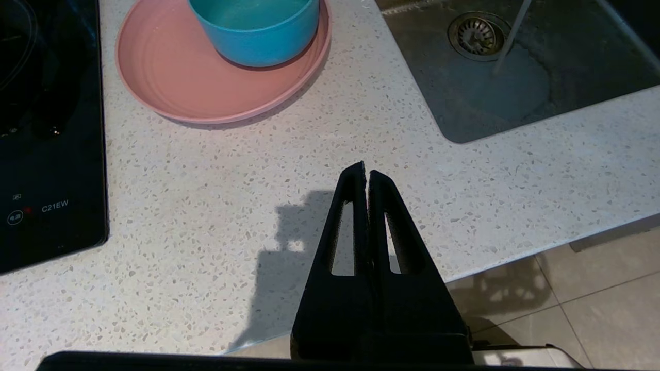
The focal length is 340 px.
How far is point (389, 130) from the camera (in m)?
0.29
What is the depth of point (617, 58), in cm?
30.7
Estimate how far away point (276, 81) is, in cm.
31.2
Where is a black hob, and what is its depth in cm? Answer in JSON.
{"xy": [53, 199], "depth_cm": 27.7}
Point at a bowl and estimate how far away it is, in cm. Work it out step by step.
Position in the image: (260, 31)
Edges: (205, 33), (314, 33)
Apparent span = 314 - 205 = 109 px
Actual span ≈ 9.4 cm
Depth = focal length · actual span / apparent span = 340 · 9.4 / 109 = 29.3 cm
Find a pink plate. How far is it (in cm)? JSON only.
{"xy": [202, 90], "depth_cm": 31.3}
